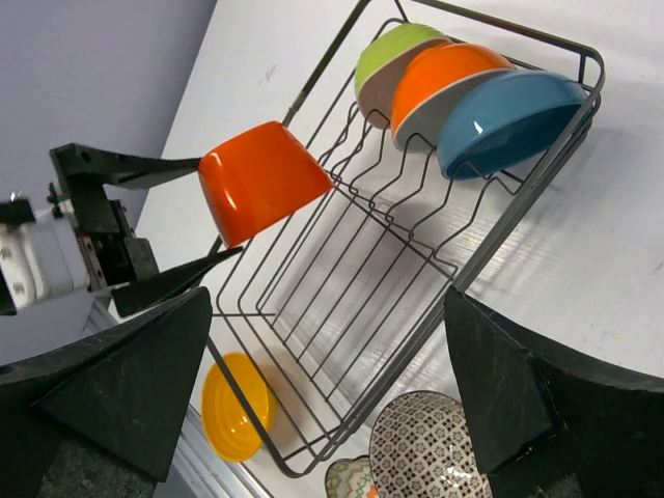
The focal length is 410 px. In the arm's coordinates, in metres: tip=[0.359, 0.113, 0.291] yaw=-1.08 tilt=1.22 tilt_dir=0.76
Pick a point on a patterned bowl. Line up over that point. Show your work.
Patterned bowl: at (420, 448)
Going straight down, the gripper lands at: (520, 330)
Gap right in the image ≈ -0.099 m
Gap up in the image ≈ -0.106 m
Image right, in the arm's axes = (cos(yaw), sin(yaw)) = (cos(-1.08), sin(-1.08)) = (0.471, -0.882)
Image up, in the arm's axes = (-sin(yaw), cos(yaw)) = (0.882, 0.471)
Move = gap right × image right + gap up × image up = -0.099 × (0.471, -0.882) + (-0.106) × (0.882, 0.471) = (-0.140, 0.037) m
Goal = tip + move = (0.359, 0.113) + (-0.140, 0.037) = (0.219, 0.150) m
Length of the move = √((-0.140)² + 0.037²) = 0.145 m
Lined up to begin with (within 0.02 m)? 0.145 ≥ 0.02, so no
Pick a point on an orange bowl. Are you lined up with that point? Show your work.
Orange bowl: at (261, 175)
Going straight down, the gripper lands at: (520, 330)
Gap right in the image ≈ -0.136 m
Gap up in the image ≈ 0.117 m
Image right, in the arm's axes = (cos(yaw), sin(yaw)) = (cos(-1.08), sin(-1.08)) = (0.471, -0.882)
Image up, in the arm's axes = (-sin(yaw), cos(yaw)) = (0.882, 0.471)
Move = gap right × image right + gap up × image up = -0.136 × (0.471, -0.882) + 0.117 × (0.882, 0.471) = (0.039, 0.175) m
Goal = tip + move = (0.359, 0.113) + (0.039, 0.175) = (0.398, 0.288) m
Length of the move = √(0.039² + 0.175²) = 0.179 m
Lined up (within 0.02 m)? 0.179 ≥ 0.02, so no
